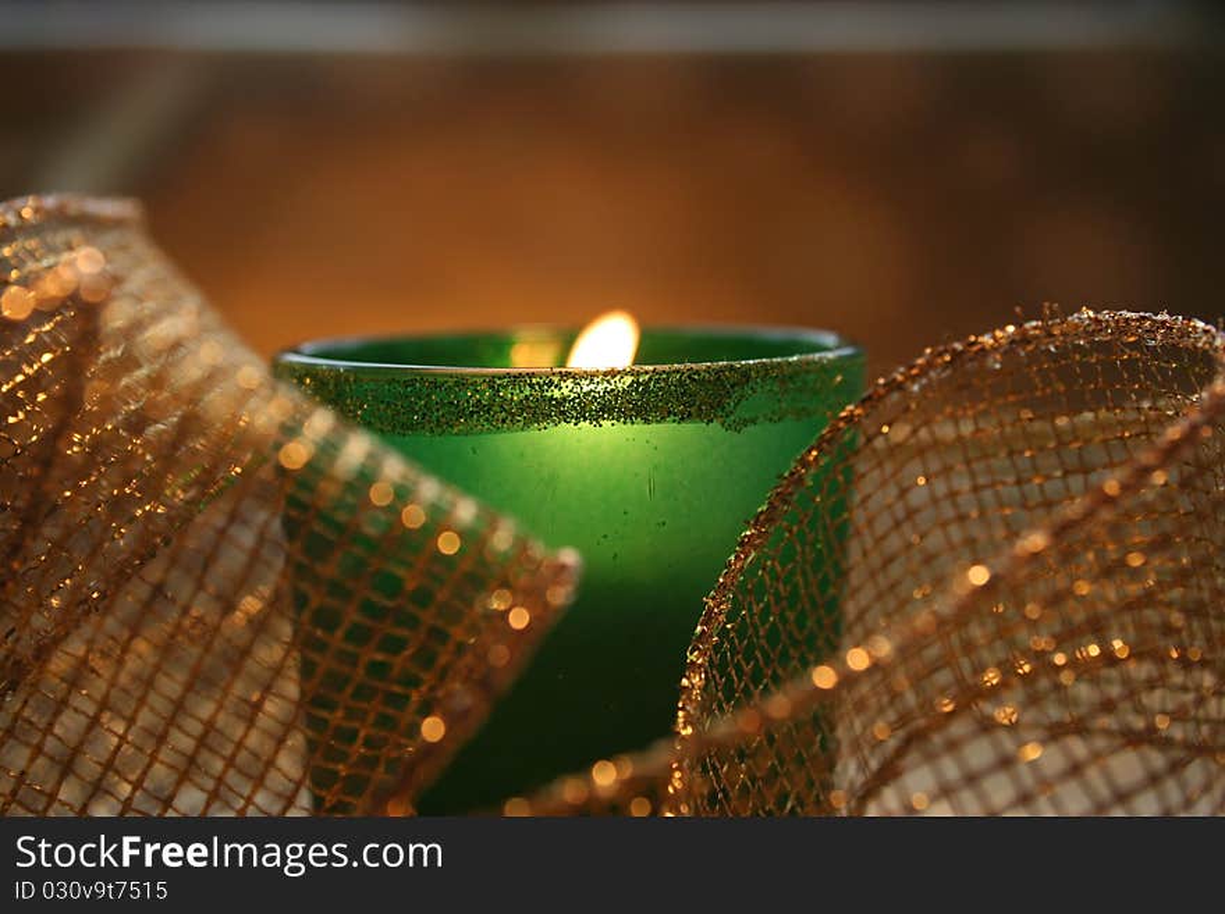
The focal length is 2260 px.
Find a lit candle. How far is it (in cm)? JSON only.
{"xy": [595, 498], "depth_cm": 21.6}
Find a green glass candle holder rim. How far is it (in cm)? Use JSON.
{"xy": [579, 391], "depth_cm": 21.1}
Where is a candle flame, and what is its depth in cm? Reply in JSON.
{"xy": [606, 342], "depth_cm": 26.3}
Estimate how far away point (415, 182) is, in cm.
35.4
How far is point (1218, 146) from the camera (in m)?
0.34
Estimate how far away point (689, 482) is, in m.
0.22
